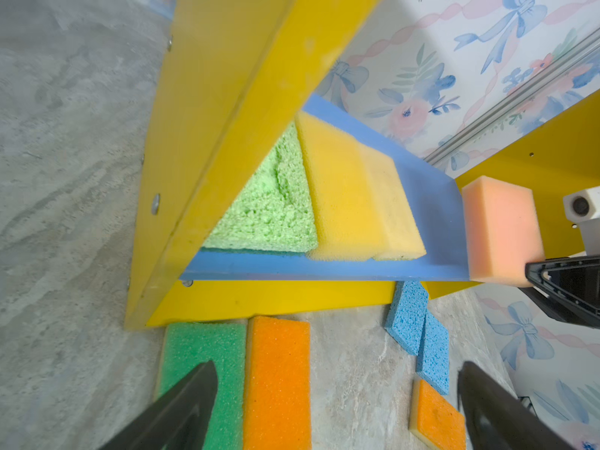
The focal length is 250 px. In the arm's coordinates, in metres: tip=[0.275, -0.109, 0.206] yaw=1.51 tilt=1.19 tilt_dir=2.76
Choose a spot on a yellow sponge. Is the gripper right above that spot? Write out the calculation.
Yellow sponge: at (403, 241)
Spot straight below the gripper: (192, 403)
Offset right in the picture ≈ 0.108 m
Offset up in the picture ≈ 0.116 m
Picture right, in the arm's axes = (cos(yaw), sin(yaw)) = (cos(1.51), sin(1.51)) = (0.061, 0.998)
Picture up, in the arm's axes = (-sin(yaw), cos(yaw)) = (-0.998, 0.061)
Move = offset right × picture right + offset up × picture up = 0.108 × (0.061, 0.998) + 0.116 × (-0.998, 0.061) = (-0.109, 0.115) m
Goal = tip + move = (0.275, -0.109) + (-0.109, 0.115) = (0.166, 0.006) m
Distance to move = √((-0.109)² + 0.115²) = 0.158 m
Lined up (within 0.02 m)? 0.158 ≥ 0.02, so no
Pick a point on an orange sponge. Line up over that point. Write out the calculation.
Orange sponge: at (276, 416)
Spot straight below the gripper: (192, 403)
Offset right in the picture ≈ 0.072 m
Offset up in the picture ≈ -0.009 m
Picture right, in the arm's axes = (cos(yaw), sin(yaw)) = (cos(1.51), sin(1.51)) = (0.061, 0.998)
Picture up, in the arm's axes = (-sin(yaw), cos(yaw)) = (-0.998, 0.061)
Move = offset right × picture right + offset up × picture up = 0.072 × (0.061, 0.998) + (-0.009) × (-0.998, 0.061) = (0.013, 0.071) m
Goal = tip + move = (0.275, -0.109) + (0.013, 0.071) = (0.288, -0.038) m
Distance to move = √(0.013² + 0.071²) = 0.072 m
Lined up before moving (within 0.02 m)? 0.072 ≥ 0.02, so no
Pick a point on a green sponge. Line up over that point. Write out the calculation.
Green sponge: at (268, 219)
Spot straight below the gripper: (192, 403)
Offset right in the picture ≈ -0.023 m, ignoring height (the point only appears right of the landing spot because of the viewpoint)
Offset up in the picture ≈ 0.079 m
Picture right, in the arm's axes = (cos(yaw), sin(yaw)) = (cos(1.51), sin(1.51)) = (0.061, 0.998)
Picture up, in the arm's axes = (-sin(yaw), cos(yaw)) = (-0.998, 0.061)
Move = offset right × picture right + offset up × picture up = -0.023 × (0.061, 0.998) + 0.079 × (-0.998, 0.061) = (-0.080, -0.018) m
Goal = tip + move = (0.275, -0.109) + (-0.080, -0.018) = (0.195, -0.127) m
Distance to move = √((-0.080)² + (-0.018)²) = 0.082 m
Lined up before moving (within 0.02 m)? 0.082 ≥ 0.02, so no
